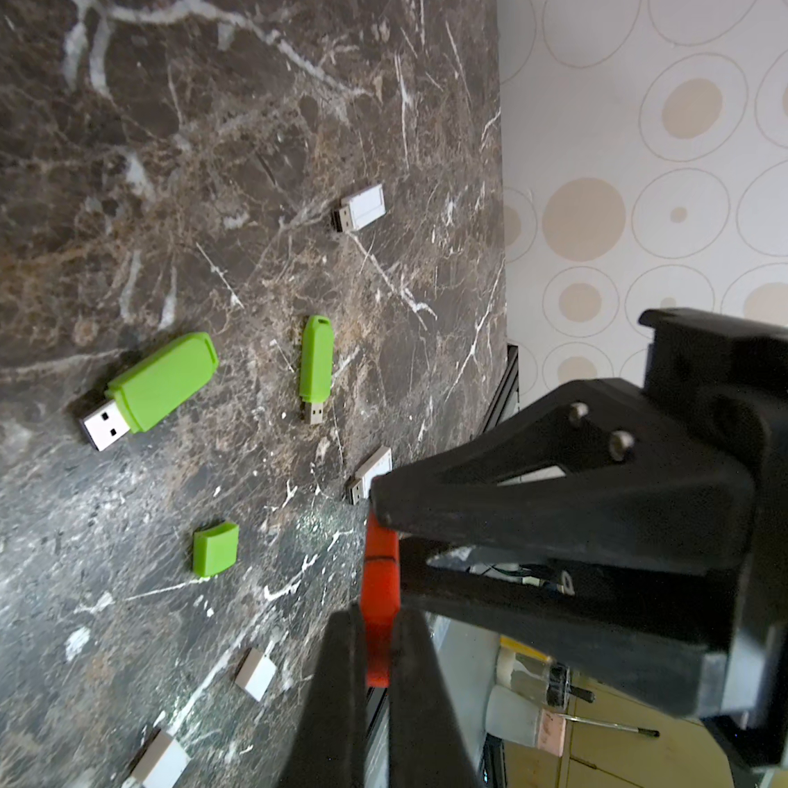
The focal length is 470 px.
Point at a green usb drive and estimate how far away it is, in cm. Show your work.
Pixel: (174, 373)
Endpoints: (87, 433), (214, 350)
Span in the image = √((214 − 87)² + (433 − 350)²) = 152 px
Actual span ≈ 5.2 cm
Depth = focal length × actual span / span in the image = 470 × 5.2 / 152 = 16.1 cm
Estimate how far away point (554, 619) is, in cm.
11.1
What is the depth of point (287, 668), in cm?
26.4
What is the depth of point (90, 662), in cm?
16.0
